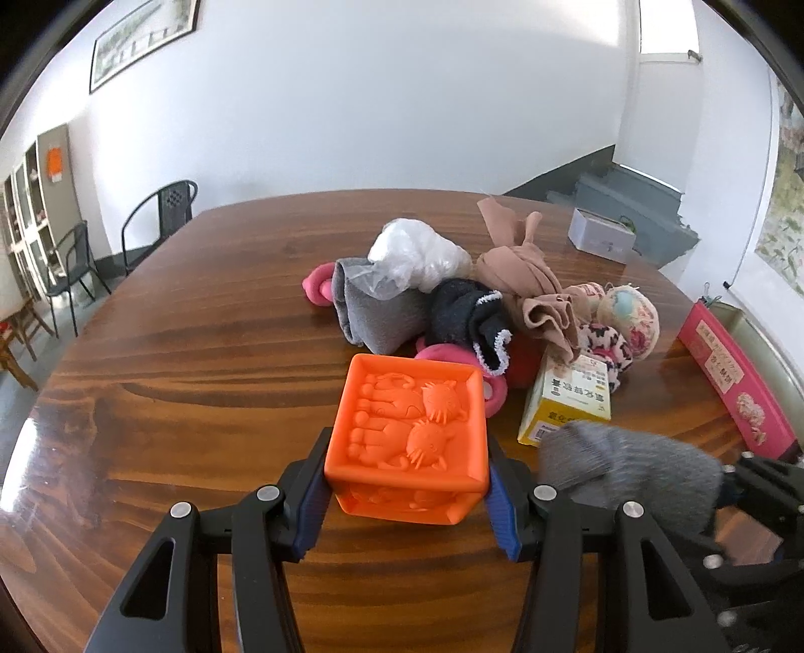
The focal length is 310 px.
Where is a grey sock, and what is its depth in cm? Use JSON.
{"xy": [383, 325], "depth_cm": 20.5}
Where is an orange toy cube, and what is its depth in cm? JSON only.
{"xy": [408, 452], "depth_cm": 9.9}
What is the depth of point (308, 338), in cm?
24.8
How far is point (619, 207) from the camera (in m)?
1.236
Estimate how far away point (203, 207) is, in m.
1.614
